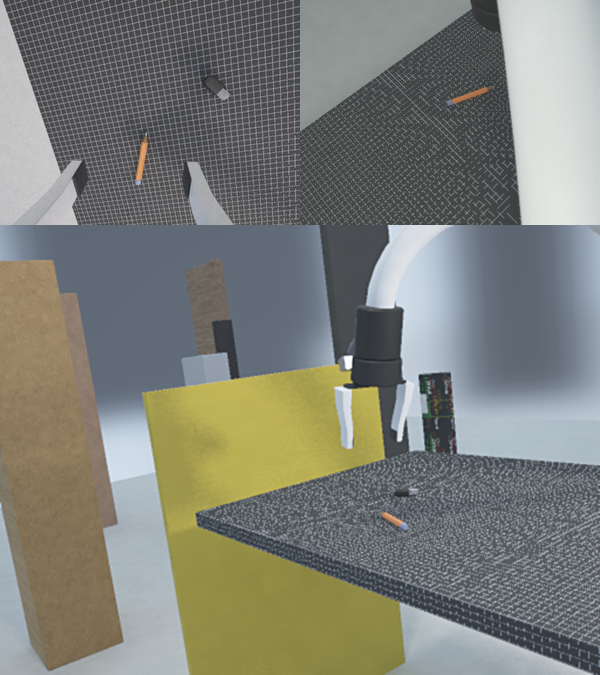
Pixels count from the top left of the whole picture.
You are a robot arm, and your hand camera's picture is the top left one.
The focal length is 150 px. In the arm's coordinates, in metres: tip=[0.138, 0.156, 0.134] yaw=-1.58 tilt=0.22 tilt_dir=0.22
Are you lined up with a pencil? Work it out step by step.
Pencil: at (141, 160)
Spot straight below the gripper: (147, 127)
Gap right in the picture ≈ -0.010 m
Gap up in the picture ≈ -0.053 m
Picture right, in the arm's axes = (cos(yaw), sin(yaw)) = (cos(-1.58), sin(-1.58)) = (-0.009, -1.000)
Picture up, in the arm's axes = (-sin(yaw), cos(yaw)) = (1.000, -0.009)
Move = gap right * picture right + gap up * picture up = -0.010 * (-0.009, -1.000) + (-0.053) * (1.000, -0.009) = (-0.053, 0.010) m
Target = tip + move = (0.138, 0.156) + (-0.053, 0.010) = (0.085, 0.166) m
Distance to move = sqrt((-0.053)^2 + 0.010^2) = 0.054 m
Lined up (within 0.02 m)? 0.054 >= 0.02, so no
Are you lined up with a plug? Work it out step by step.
Plug: at (215, 87)
Spot straight below the gripper: (147, 127)
Gap right in the picture ≈ 0.096 m
Gap up in the picture ≈ 0.064 m
Picture right, in the arm's axes = (cos(yaw), sin(yaw)) = (cos(-1.58), sin(-1.58)) = (-0.009, -1.000)
Picture up, in the arm's axes = (-sin(yaw), cos(yaw)) = (1.000, -0.009)
Move = gap right * picture right + gap up * picture up = 0.096 * (-0.009, -1.000) + 0.064 * (1.000, -0.009) = (0.063, -0.097) m
Target = tip + move = (0.138, 0.156) + (0.063, -0.097) = (0.201, 0.059) m
Distance to move = sqrt(0.063^2 + (-0.097)^2) = 0.116 m
Lined up (within 0.02 m)? 0.116 >= 0.02, so no
